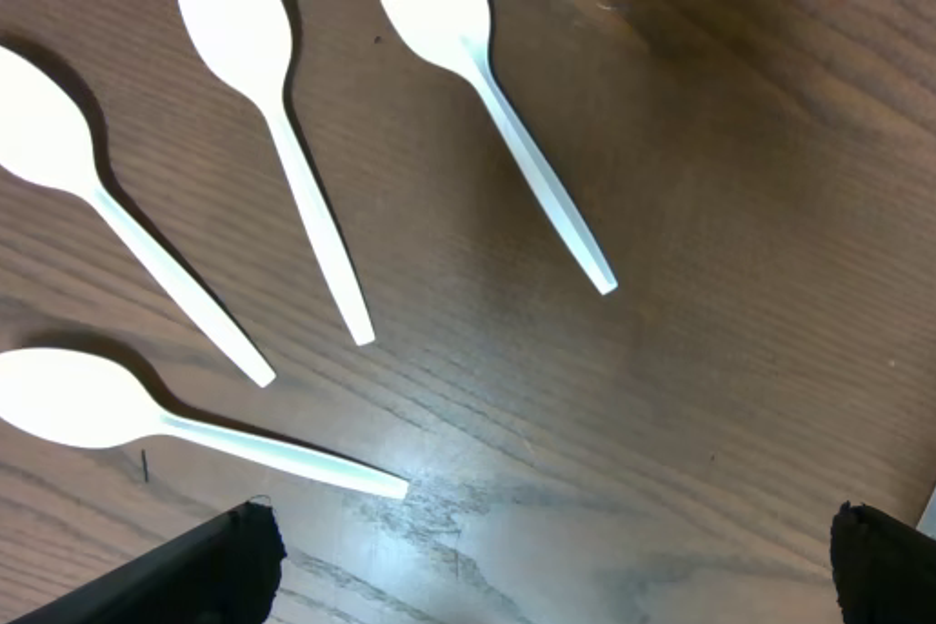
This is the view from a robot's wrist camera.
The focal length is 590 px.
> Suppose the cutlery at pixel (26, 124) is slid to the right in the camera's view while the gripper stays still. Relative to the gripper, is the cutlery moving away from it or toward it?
toward it
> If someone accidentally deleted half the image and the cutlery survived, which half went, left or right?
right
